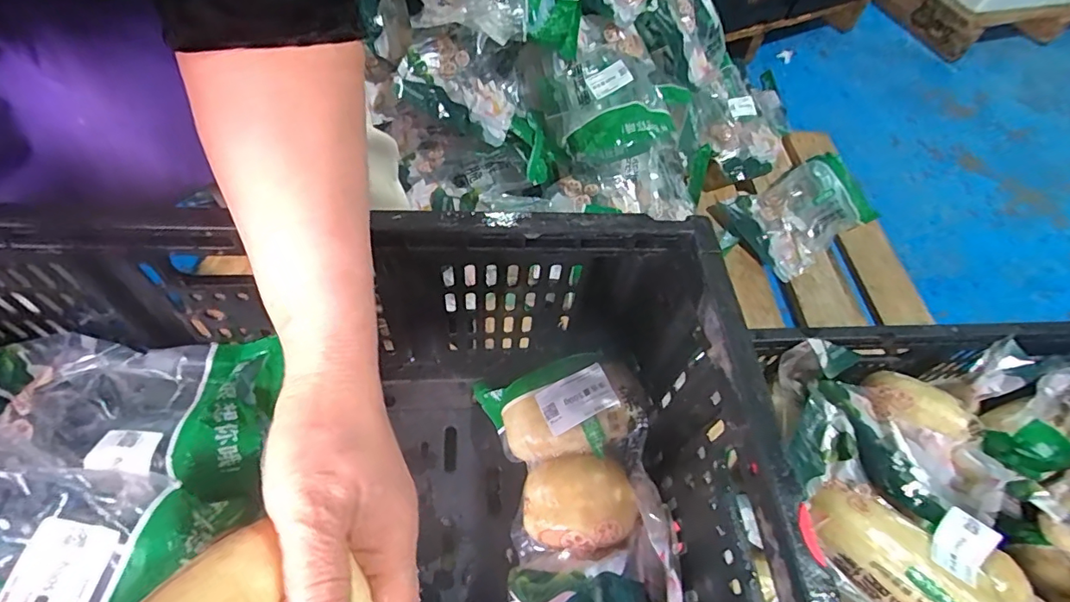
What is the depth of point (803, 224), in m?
0.91
